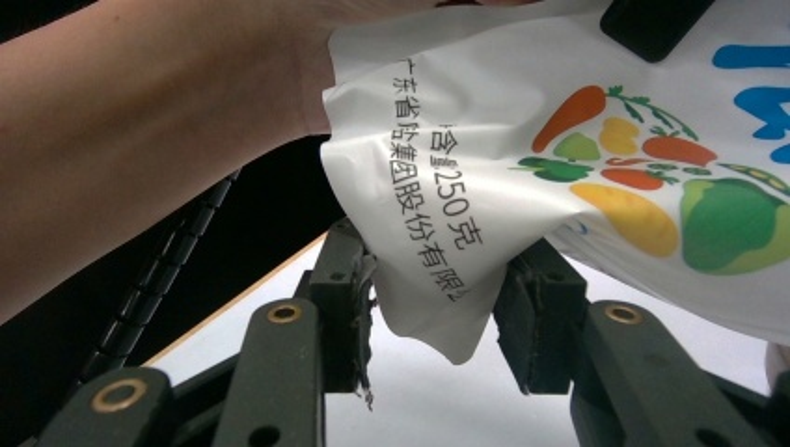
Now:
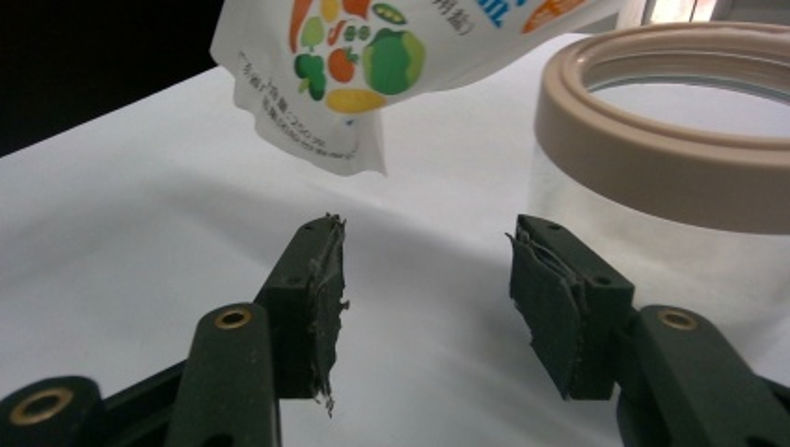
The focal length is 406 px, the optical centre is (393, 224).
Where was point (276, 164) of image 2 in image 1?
[407, 357]
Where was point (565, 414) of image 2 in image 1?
out of view
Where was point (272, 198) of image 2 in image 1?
[416, 402]
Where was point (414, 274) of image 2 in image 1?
out of view
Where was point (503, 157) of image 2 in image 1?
hidden
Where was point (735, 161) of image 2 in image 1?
out of view
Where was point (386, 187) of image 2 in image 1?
hidden
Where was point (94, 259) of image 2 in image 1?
out of view
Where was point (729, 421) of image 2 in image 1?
on the gripper
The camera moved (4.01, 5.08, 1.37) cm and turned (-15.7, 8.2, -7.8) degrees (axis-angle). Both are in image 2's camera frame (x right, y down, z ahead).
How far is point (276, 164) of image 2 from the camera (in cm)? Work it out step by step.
In image 1: (407, 357)
Lens distortion: small
With the camera's turn undone = (407, 357) rotated by (15.7, -8.2, 7.8) degrees = (339, 239)
Shift in y = 239 - 164 = 75 px
Pixels from centre = 239 - 224 = 15 px
Depth = (focal length * move down - pixels from centre * move ahead) / shift = (406 * 5.08 - 15 * 1.37) / 75 = (2062.48 - 20.55) / 75 = 2041.93 / 75 = 27.2 cm
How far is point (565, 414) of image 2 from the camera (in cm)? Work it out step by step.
In image 1: out of view, so can't triangulate
Depth by eye ≈ 13.2 cm
